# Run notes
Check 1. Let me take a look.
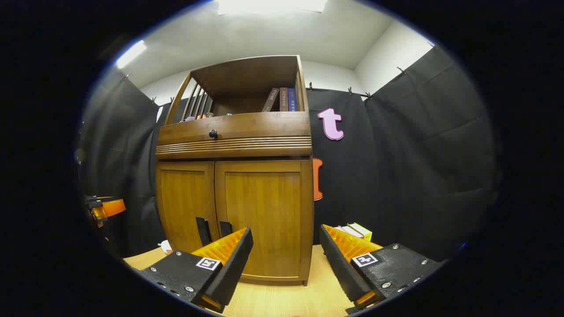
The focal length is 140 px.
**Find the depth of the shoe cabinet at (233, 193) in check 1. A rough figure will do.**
around 33 cm

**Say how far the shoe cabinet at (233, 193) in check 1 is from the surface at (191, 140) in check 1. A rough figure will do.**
around 21 cm

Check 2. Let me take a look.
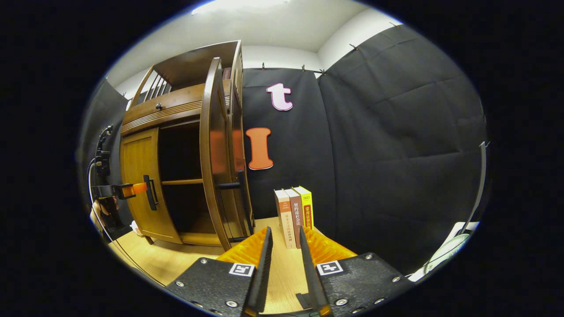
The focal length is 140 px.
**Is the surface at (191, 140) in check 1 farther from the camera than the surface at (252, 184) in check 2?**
nope

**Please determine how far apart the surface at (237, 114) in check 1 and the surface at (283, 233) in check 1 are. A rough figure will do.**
around 39 cm

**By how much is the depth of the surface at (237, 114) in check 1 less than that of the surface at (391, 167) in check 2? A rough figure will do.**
16 cm

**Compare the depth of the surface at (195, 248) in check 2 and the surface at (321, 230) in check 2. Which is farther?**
the surface at (321, 230) in check 2

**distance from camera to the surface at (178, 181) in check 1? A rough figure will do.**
around 33 cm

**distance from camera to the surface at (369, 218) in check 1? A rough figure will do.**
around 73 cm

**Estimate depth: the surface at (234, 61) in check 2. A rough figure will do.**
around 40 cm

